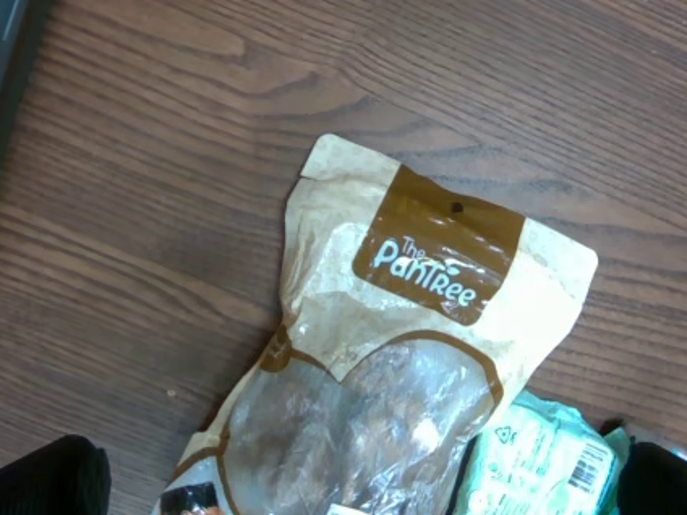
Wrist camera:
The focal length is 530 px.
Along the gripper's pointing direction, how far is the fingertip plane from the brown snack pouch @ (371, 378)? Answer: About 0.128 m.
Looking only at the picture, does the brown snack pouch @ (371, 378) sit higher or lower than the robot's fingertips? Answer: Higher.
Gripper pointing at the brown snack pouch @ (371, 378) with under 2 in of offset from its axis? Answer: no
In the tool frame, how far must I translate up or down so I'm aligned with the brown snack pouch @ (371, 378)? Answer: Down 0.075 m.
